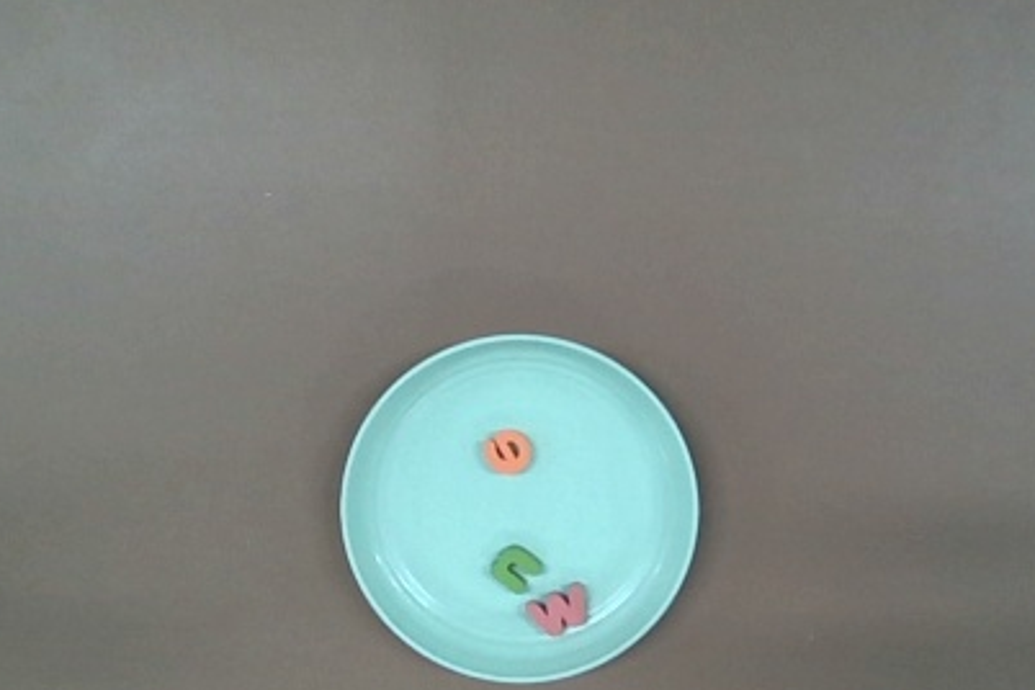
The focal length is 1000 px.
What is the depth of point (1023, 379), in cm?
55.6
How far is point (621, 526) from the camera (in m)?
0.571
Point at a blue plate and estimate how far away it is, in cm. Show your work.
Location: (606, 511)
Endpoints: (341, 508), (699, 508)
Size in pixels = 699 - 341 = 358 px
Actual size ≈ 19.9 cm
Depth = focal length * actual size / size in pixels = 1000 * 19.9 / 358 = 55.6 cm
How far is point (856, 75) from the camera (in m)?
0.532
